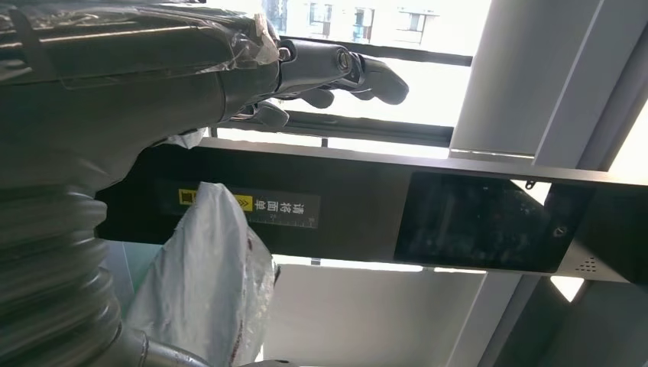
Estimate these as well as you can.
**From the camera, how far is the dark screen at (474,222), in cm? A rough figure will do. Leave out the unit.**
43

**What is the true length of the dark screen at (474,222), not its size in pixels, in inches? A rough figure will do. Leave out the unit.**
9

